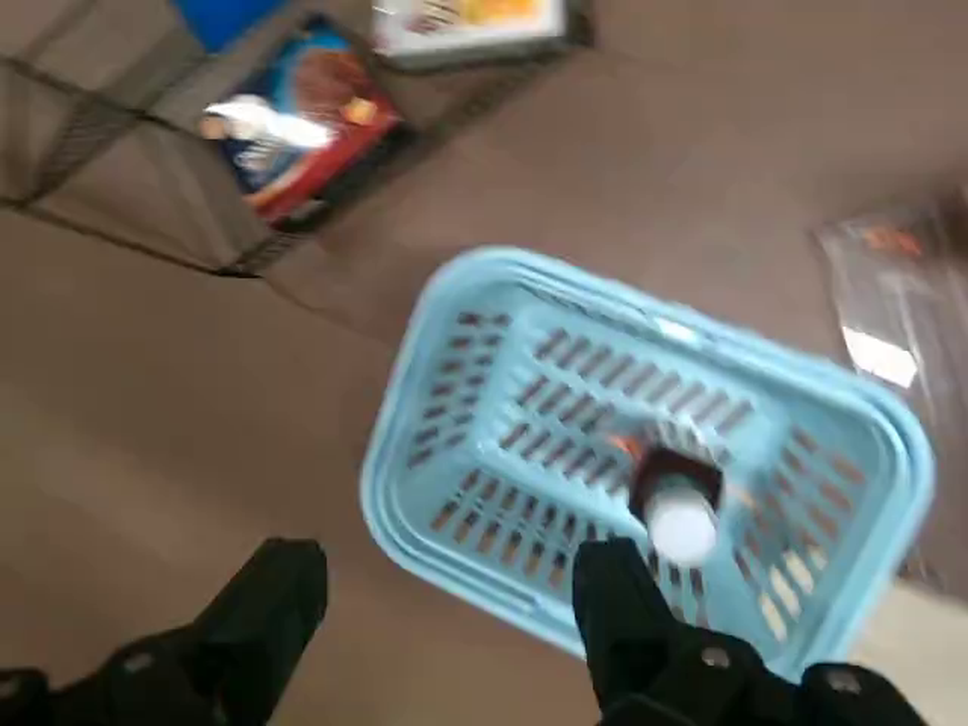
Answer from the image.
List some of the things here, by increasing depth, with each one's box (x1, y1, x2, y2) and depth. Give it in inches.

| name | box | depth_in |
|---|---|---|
| clear plastic package | [818, 189, 968, 599] | 18.7 |
| clear plastic package | [374, 0, 569, 71] | 19.3 |
| light blue plastic basket | [361, 248, 933, 679] | 22.4 |
| black wire rack | [0, 0, 593, 278] | 24.3 |

